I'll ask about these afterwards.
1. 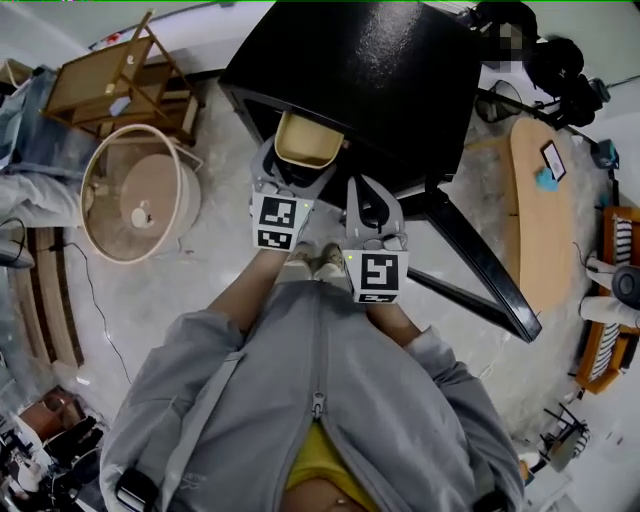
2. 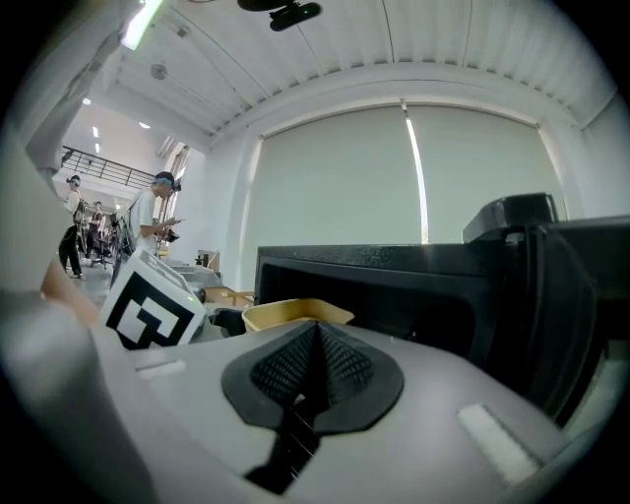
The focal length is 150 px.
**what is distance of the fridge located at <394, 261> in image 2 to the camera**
11 centimetres

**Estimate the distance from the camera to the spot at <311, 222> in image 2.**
125 centimetres

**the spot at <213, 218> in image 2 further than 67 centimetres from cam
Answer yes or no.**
yes

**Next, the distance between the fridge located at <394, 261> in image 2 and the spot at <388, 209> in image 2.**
106 centimetres

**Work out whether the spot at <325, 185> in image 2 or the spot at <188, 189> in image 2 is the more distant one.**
the spot at <188, 189> in image 2

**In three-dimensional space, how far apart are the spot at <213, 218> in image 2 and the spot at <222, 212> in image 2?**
22 centimetres

